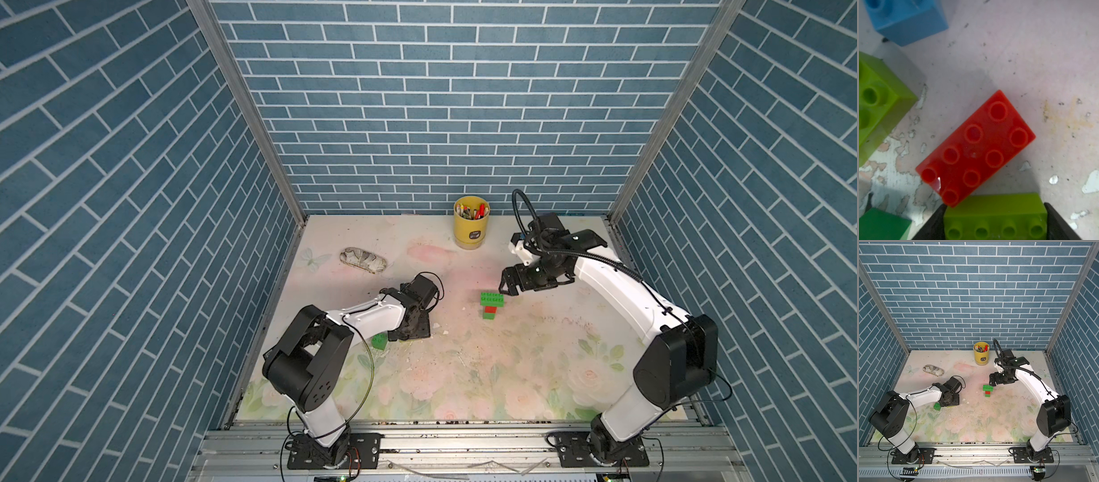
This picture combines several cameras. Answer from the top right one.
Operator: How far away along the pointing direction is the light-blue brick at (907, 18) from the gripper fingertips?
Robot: About 1.4 cm.
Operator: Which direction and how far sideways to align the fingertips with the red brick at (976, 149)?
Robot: 1.0 cm to the left, approximately.
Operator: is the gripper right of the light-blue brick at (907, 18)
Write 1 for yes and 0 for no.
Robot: 1
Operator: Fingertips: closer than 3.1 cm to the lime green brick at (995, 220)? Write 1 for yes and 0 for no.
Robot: 1
